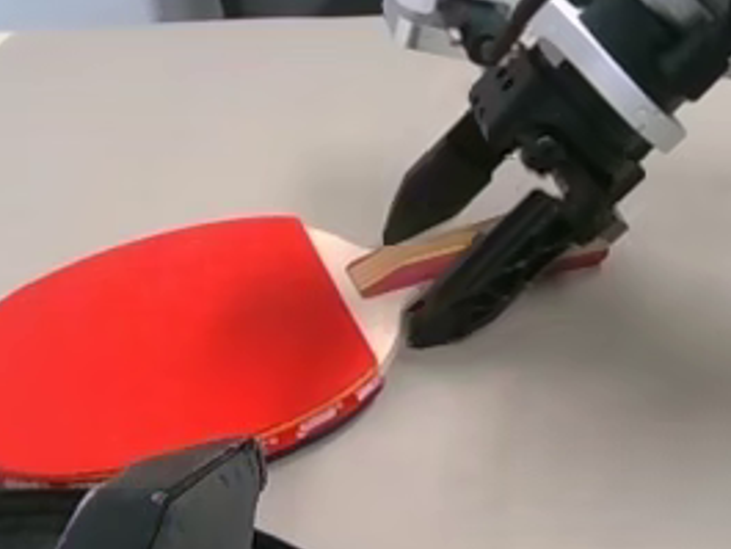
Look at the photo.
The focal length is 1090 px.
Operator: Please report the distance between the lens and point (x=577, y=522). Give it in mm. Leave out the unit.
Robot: 299
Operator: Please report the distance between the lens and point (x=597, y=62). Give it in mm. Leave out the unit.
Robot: 333
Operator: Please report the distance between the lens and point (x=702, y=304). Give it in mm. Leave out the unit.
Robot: 382
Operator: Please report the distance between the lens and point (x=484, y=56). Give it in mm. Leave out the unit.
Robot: 359
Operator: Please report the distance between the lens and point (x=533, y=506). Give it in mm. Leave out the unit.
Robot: 307
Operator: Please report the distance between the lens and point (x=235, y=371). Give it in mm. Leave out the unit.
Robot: 368
